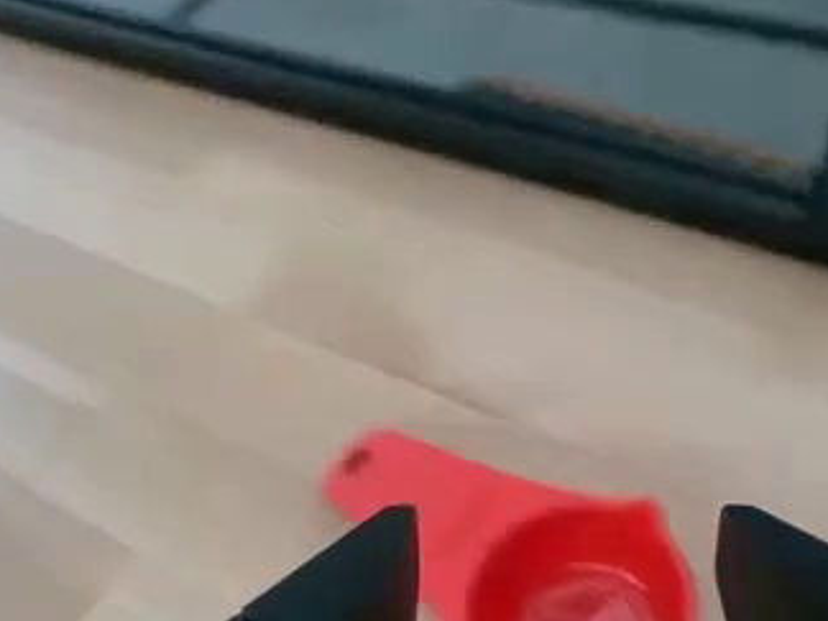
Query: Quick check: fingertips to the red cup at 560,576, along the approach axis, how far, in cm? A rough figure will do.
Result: 11
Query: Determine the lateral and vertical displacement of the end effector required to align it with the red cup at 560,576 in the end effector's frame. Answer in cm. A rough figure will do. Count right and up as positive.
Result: 1, -8
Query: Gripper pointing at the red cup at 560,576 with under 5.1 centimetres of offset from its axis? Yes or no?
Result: No.
